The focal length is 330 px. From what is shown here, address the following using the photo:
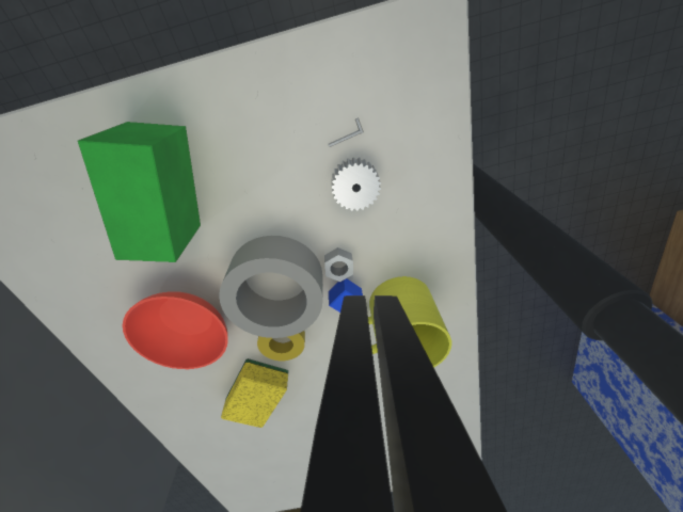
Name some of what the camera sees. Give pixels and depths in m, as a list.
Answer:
- hex key (349, 136): 0.318 m
- nut (338, 271): 0.395 m
- block (143, 189): 0.261 m
- mug (417, 314): 0.355 m
- gear (356, 192): 0.329 m

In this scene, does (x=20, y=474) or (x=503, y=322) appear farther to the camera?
(x=503, y=322)

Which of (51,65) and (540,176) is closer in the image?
(51,65)

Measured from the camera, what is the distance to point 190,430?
558 mm

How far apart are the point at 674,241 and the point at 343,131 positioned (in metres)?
1.45

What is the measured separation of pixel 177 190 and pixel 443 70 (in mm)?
259

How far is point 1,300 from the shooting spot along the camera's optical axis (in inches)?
22.31

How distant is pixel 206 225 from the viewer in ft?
1.19

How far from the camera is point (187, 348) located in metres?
0.44

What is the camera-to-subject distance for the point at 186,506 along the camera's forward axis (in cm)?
206.2

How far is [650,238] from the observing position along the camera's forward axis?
119.1 centimetres

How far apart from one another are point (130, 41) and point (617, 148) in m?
1.38

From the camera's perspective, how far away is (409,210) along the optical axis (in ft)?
1.20

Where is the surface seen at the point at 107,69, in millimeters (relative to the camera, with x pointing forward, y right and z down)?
(833, -586, -466)

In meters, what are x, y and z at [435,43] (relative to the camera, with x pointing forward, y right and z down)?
(0.285, 0.081, -0.182)

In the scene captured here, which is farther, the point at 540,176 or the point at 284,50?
the point at 540,176

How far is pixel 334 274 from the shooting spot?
387mm

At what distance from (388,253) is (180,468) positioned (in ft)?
6.82
